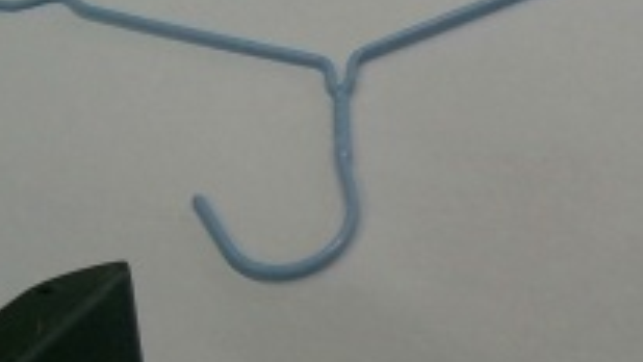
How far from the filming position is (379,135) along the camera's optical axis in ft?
0.847

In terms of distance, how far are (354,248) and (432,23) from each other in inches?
4.41

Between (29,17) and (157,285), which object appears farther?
(29,17)

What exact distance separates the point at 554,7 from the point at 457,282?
13.8 centimetres

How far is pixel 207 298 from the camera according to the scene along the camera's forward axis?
0.228 meters

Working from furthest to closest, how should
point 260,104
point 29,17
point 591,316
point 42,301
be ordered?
point 29,17, point 260,104, point 591,316, point 42,301

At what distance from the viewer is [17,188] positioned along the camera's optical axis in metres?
0.276

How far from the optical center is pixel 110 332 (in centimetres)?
8.4

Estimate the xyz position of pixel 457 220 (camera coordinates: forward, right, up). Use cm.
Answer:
(22.8, 4.6, -1.3)

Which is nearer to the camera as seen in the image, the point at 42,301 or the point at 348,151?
the point at 42,301

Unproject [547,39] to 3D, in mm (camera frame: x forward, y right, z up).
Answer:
(273, 92, 58)

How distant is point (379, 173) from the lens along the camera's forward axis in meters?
0.247

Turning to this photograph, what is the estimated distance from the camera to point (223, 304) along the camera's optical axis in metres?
0.226

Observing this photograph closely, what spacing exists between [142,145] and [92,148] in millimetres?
20

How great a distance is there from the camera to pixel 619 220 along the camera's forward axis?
21.5 cm

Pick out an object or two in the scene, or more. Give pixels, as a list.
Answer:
- hanger (338, 70)

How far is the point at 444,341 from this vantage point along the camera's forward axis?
20.2 cm
